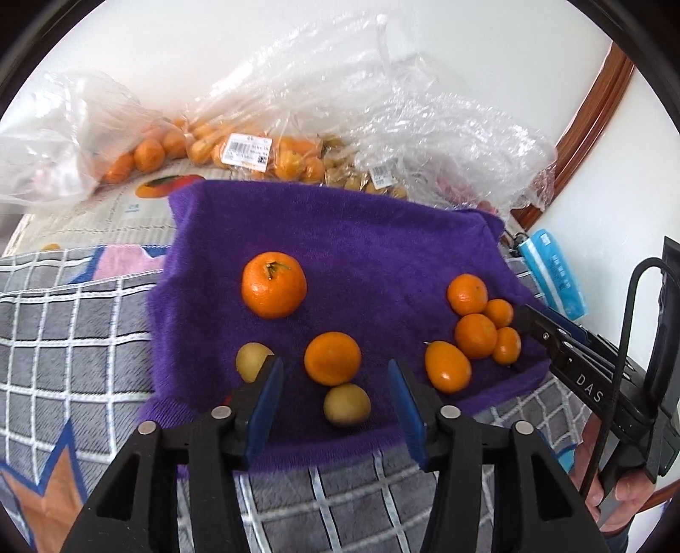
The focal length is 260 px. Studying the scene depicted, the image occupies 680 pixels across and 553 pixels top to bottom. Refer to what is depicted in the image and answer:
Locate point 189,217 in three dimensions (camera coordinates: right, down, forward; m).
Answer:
(-0.103, -0.055, 0.158)

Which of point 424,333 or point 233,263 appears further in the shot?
point 424,333

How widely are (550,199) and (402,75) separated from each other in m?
0.366

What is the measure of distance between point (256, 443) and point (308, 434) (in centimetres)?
7.6

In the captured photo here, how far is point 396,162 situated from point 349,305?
180mm

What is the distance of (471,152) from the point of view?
0.249m

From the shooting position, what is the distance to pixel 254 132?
23.6 centimetres

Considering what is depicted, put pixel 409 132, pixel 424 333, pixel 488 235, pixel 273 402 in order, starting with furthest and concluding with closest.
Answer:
pixel 488 235, pixel 409 132, pixel 424 333, pixel 273 402

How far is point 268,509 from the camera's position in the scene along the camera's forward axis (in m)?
0.108

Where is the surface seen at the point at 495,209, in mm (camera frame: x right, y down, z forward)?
(275, -150, 373)

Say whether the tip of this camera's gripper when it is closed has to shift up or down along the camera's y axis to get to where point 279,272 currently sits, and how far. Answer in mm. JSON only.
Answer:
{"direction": "up", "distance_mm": 48}

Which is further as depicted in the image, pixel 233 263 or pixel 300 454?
pixel 233 263

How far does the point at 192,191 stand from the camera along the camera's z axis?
0.172m

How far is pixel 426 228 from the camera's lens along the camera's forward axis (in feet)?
0.910

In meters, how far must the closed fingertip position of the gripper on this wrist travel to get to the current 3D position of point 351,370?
0.020

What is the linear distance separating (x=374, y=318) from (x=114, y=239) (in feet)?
0.769

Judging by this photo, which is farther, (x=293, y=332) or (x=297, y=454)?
(x=293, y=332)

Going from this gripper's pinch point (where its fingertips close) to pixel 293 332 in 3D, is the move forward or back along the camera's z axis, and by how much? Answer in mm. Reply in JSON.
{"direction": "forward", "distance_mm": 42}

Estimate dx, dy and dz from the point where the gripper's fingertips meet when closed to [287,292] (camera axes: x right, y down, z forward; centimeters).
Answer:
(-2.8, -3.7, 2.4)

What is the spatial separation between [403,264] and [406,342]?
0.083 metres

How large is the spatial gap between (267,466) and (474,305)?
0.208 meters

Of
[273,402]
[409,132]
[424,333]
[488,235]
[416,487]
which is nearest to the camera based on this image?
[273,402]

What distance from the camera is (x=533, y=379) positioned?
18.2cm

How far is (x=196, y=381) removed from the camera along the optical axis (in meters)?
0.114

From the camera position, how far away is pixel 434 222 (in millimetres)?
277

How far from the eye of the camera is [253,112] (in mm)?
226

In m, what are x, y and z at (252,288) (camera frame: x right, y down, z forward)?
(-0.049, -0.005, 0.149)
